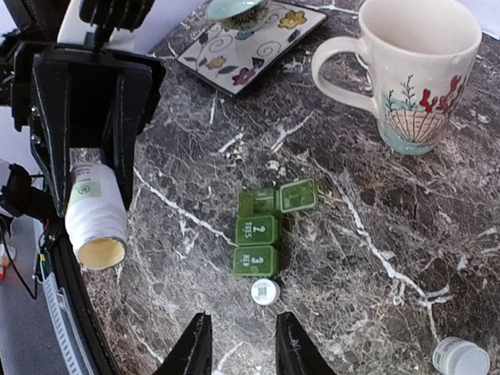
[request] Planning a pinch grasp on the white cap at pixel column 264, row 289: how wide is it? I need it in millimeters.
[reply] 27 millimeters
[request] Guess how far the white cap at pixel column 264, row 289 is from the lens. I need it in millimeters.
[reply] 238 millimeters
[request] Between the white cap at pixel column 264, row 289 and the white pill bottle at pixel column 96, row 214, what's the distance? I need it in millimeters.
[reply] 183 millimeters
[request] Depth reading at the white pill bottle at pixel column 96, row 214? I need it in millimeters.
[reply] 95 millimeters
